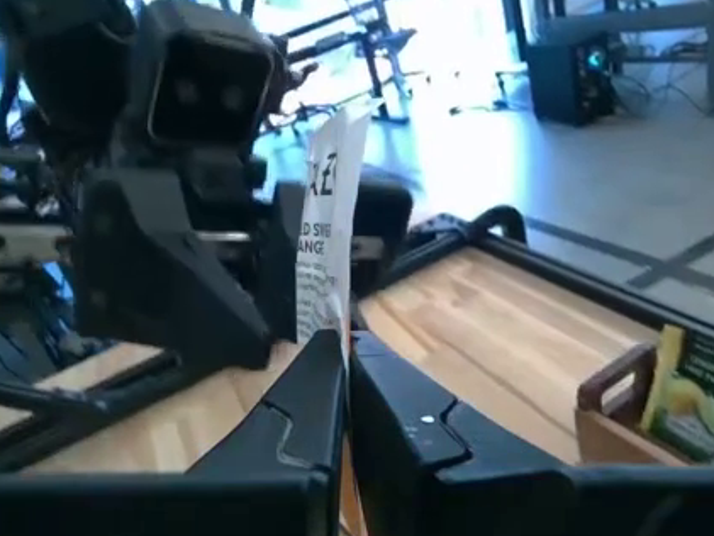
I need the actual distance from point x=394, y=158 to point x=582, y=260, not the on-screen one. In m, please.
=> about 2.039 m
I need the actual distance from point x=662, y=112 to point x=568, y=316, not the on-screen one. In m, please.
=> about 3.180 m
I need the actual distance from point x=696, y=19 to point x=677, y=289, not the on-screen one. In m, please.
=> about 1.956 m
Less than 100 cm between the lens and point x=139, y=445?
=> yes
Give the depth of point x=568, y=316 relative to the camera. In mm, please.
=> about 562 mm
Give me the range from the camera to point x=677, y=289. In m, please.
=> about 1.856 m
